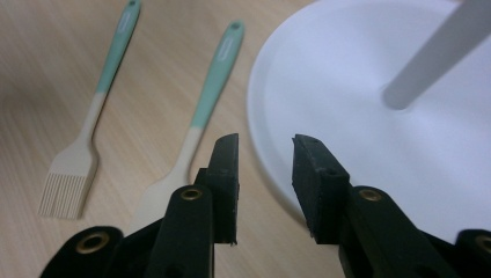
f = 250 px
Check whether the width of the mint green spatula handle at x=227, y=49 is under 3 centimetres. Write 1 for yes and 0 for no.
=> 1
